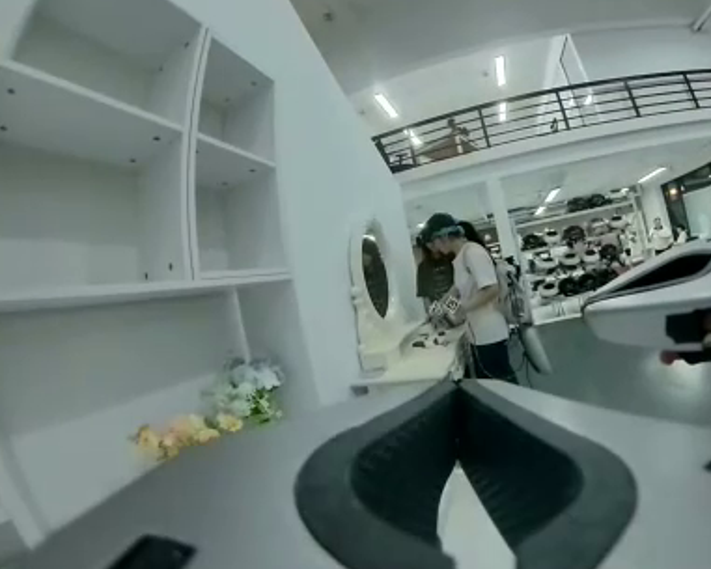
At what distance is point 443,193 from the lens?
4.018 m

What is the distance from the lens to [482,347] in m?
1.498

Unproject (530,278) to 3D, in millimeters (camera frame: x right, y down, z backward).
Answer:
(2620, -15, -3689)

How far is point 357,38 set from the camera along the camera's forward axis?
3.886 meters

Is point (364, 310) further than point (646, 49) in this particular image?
No

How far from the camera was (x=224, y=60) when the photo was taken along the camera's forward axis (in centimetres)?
67.0

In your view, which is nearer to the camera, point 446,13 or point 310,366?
point 310,366

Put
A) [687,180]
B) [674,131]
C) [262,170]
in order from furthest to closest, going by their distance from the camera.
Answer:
[687,180], [674,131], [262,170]

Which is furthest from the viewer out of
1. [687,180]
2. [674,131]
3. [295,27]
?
[687,180]

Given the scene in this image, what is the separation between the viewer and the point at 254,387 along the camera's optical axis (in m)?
0.706

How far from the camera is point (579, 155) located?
289.6 cm

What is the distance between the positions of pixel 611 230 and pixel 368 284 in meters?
3.812

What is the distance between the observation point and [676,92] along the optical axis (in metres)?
1.837

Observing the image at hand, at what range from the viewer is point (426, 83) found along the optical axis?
452.0 cm

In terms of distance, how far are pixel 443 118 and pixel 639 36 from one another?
421.9 centimetres

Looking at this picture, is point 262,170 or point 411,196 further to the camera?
point 411,196

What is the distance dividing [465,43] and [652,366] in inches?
210.78

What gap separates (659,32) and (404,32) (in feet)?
16.276

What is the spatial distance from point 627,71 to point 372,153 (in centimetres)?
494.8

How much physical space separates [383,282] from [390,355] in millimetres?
637

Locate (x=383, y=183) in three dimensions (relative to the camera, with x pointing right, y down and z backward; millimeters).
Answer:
(206, -839, -2257)

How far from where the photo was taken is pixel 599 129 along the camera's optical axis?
8.619 ft

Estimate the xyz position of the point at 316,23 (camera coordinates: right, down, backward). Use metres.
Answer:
(-1.029, -4.345, -3.756)
